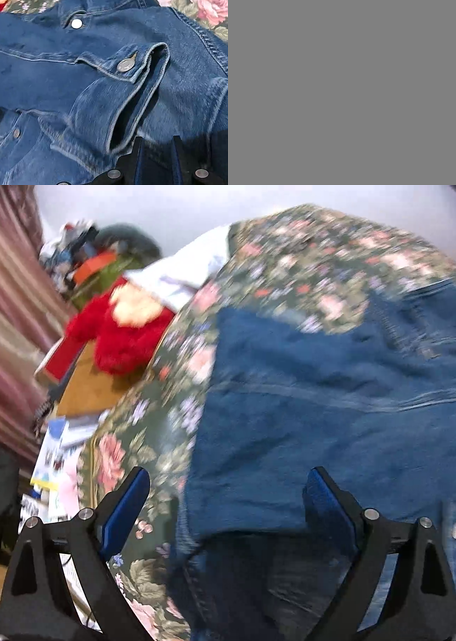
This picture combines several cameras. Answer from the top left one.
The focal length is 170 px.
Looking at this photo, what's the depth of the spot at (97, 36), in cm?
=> Looks like 23.2 centimetres.
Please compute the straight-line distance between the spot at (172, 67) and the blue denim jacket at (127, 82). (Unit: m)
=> I get 0.043 metres.
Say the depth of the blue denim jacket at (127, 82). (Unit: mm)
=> Its depth is about 135 millimetres.
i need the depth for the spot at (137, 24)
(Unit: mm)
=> Close to 189 millimetres.
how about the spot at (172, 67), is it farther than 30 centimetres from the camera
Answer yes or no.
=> no
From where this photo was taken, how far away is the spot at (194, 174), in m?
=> That's 0.066 metres.
